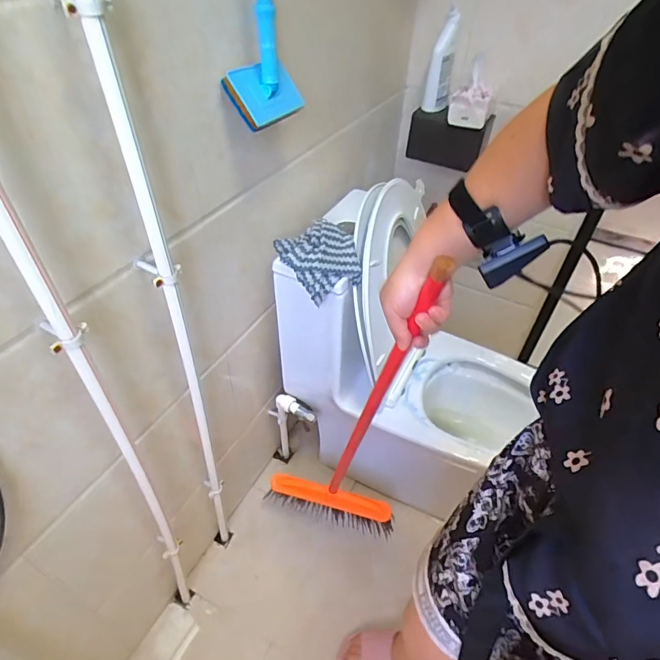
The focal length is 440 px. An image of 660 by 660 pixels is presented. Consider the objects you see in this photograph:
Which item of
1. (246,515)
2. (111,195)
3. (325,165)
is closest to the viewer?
(111,195)

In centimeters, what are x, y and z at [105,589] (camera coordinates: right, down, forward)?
(-42.6, 49.1, 84.3)

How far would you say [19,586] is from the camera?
2.086 feet

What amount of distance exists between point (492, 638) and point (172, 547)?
0.658m

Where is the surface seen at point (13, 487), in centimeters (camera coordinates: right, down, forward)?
(-40.0, 19.9, 56.3)

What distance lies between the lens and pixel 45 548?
66.2cm

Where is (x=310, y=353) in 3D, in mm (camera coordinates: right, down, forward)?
(-46, 55, 1032)

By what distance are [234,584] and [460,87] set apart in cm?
137.5

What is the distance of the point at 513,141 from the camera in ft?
1.292

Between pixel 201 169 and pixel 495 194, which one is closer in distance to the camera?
pixel 495 194

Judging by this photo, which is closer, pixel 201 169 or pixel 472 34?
pixel 201 169

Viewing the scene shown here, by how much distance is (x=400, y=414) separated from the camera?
102.8 centimetres

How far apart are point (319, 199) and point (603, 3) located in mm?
795

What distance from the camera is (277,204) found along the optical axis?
0.929 metres

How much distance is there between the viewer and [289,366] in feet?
3.585

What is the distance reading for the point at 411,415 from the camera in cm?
103.0

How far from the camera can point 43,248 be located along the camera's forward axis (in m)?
0.501

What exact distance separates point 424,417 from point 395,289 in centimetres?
61.8

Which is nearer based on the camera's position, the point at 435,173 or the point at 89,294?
the point at 89,294

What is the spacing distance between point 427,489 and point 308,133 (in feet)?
3.315

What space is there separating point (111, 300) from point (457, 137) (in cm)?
92.7

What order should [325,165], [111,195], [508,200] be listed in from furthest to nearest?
[325,165], [111,195], [508,200]

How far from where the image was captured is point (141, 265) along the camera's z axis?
62.6 cm
